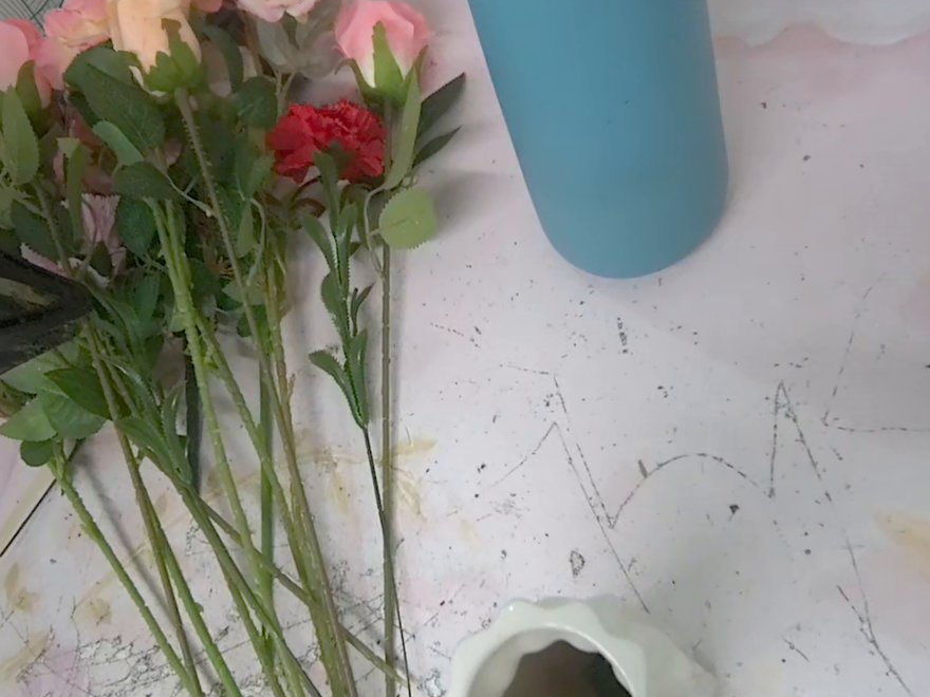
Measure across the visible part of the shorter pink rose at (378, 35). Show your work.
Real span ~ 5.0 cm
Opposite edges: (348, 58), (414, 9)
Span in the image = sqrt((414 - 348)**2 + (58 - 9)**2) = 82 px
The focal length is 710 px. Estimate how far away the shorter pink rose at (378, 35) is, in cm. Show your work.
Distance = focal length * real span / span in the image = 710 * 5.0 / 82 = 43.3 cm
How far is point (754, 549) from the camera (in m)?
0.312
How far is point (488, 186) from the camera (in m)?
0.428
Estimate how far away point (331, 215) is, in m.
0.419
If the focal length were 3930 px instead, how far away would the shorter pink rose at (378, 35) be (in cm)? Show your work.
Distance = focal length * real span / span in the image = 3930 * 5.0 / 82 = 239.6 cm
